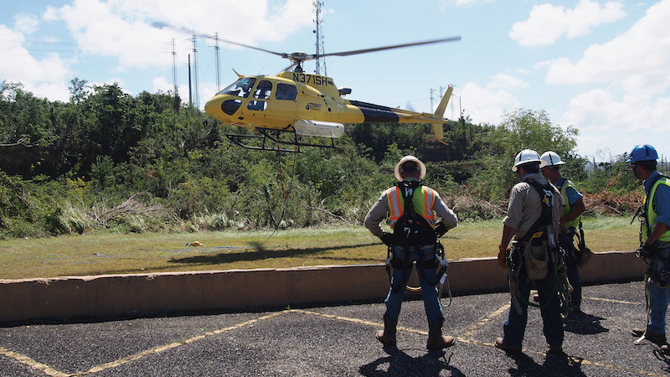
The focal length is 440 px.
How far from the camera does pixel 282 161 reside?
2741cm

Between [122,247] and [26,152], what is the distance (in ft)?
91.7

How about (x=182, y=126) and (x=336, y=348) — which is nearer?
(x=336, y=348)

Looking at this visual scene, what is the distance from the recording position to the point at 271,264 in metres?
8.38

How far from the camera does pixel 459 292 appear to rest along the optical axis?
685 cm

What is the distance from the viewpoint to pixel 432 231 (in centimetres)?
457

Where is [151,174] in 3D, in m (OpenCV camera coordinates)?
(-12.21, -0.92, 28.92)

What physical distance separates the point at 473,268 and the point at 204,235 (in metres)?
10.2

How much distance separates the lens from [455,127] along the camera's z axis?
60.9 meters

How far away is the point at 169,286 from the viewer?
598 cm

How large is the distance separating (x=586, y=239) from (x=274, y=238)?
8.73 metres

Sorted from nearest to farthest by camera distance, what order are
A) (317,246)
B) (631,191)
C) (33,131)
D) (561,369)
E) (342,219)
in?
(561,369) → (317,246) → (342,219) → (631,191) → (33,131)

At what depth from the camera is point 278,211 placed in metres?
17.5

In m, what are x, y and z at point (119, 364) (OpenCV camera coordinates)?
(-2.08, 1.69, 4.21)

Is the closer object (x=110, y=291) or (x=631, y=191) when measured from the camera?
(x=110, y=291)

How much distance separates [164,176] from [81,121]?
1371 centimetres

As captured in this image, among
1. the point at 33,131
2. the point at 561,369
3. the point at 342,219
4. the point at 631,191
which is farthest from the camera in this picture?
the point at 33,131

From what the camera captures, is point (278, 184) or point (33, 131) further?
point (33, 131)

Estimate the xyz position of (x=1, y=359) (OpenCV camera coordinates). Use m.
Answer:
(-3.30, 1.69, 4.30)

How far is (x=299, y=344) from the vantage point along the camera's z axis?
15.4 feet

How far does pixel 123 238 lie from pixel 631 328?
1326 centimetres

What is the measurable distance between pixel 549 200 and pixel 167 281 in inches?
192

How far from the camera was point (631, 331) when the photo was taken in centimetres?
507
